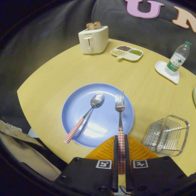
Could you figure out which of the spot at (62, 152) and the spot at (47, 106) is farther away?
spot at (47, 106)

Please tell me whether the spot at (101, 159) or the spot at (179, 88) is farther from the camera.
spot at (179, 88)

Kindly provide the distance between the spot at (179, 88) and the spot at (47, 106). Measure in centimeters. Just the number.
57.4

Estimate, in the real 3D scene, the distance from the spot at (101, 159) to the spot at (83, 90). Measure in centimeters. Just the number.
24.6

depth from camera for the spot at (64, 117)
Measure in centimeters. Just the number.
25.6

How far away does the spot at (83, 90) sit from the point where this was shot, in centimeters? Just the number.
29.2

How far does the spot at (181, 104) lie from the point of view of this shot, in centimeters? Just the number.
23.4

